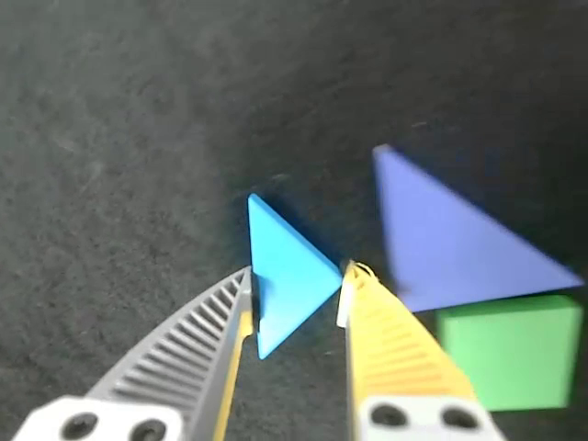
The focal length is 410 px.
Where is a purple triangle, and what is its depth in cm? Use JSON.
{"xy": [441, 243], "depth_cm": 11.6}
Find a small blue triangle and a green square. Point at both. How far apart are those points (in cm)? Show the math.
Small blue triangle: pixel (286, 266), depth ~ 11.8 cm
Green square: pixel (510, 353), depth ~ 12.4 cm
Difference across the image ~ 7.1 cm
Depth difference = 12.4 - 11.8 = 0.6 cm
Total distance = sqrt(difference across the image**2 + depth difference**2) = sqrt(7.1**2 + 0.6**2) = 7.1 cm
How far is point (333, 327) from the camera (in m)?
0.136
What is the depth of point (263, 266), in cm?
11.9
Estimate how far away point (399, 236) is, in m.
0.117
